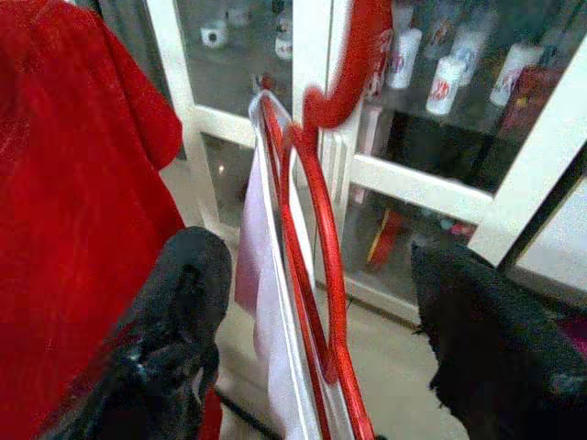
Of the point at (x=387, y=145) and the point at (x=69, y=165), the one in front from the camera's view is the point at (x=69, y=165).
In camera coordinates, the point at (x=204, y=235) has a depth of 9.2 cm.
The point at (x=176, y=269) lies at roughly 7.6 cm from the camera.
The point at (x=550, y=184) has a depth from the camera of 52.7 cm.
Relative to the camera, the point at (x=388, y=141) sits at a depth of 67.3 cm.
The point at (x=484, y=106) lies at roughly 57.0 cm from the camera.
